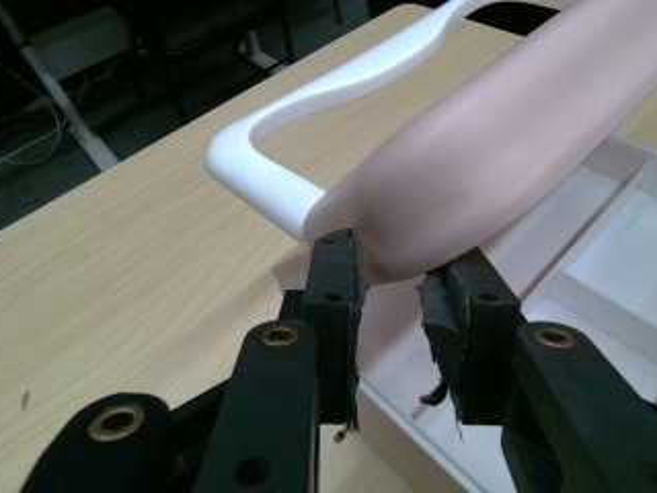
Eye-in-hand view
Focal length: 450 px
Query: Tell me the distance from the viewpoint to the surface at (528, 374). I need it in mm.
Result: Its depth is about 64 mm.
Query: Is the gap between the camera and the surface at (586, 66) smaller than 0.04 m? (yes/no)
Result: no
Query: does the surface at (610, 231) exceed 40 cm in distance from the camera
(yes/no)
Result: no
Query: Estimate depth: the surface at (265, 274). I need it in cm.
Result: The depth is 40 cm.
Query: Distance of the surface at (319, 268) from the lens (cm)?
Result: Somewhere near 9 cm.
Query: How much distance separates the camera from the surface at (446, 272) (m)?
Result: Depth: 0.09 m.
